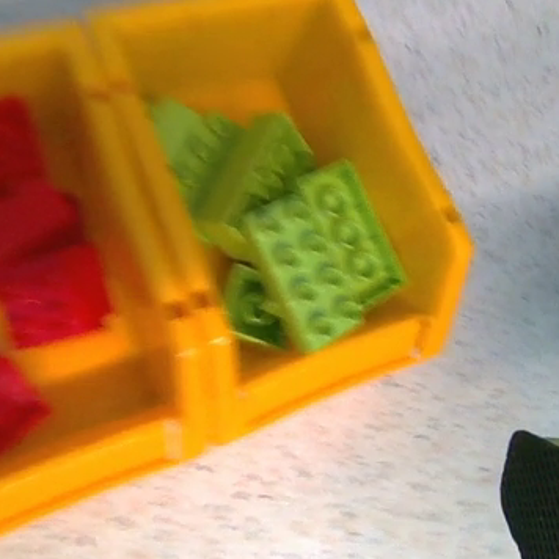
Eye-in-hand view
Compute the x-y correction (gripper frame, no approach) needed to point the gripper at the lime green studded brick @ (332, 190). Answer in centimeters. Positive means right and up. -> [5.4, -3.2]
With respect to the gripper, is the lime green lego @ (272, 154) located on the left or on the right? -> right
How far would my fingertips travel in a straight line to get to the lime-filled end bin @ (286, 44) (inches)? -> 9.9
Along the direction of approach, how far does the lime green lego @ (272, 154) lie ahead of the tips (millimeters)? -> 200
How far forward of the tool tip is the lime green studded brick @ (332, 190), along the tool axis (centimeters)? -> 19.3
